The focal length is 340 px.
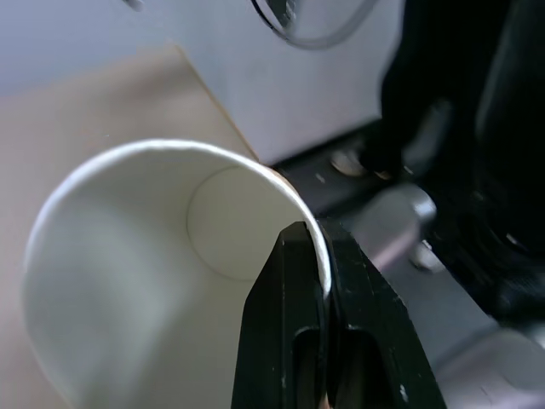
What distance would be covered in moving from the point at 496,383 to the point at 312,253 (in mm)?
466

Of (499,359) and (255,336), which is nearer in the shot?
(255,336)

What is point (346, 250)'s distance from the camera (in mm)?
71

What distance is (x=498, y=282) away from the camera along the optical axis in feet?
1.347

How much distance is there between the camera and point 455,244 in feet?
1.509

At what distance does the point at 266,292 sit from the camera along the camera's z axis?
66 mm

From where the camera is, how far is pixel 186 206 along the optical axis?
12.8cm

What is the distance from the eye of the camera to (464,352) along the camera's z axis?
43.4cm

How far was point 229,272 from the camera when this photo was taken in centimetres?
13.5

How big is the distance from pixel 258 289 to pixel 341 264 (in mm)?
17

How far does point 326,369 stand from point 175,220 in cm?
8.4

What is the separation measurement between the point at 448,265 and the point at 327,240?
0.477 meters

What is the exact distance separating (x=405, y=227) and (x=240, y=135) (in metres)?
0.275

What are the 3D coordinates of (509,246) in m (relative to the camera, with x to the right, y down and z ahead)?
(0.282, 0.049, 0.395)

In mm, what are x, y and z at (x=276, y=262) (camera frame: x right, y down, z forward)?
(1, 12, 70)

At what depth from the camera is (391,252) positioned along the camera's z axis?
0.525 meters

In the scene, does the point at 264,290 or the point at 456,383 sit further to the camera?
the point at 456,383

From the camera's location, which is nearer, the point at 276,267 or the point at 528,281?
the point at 276,267

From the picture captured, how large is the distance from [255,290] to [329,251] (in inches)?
0.68

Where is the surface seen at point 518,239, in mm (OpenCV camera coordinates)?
(285, 39, 386)

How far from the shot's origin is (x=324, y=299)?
6.3 centimetres
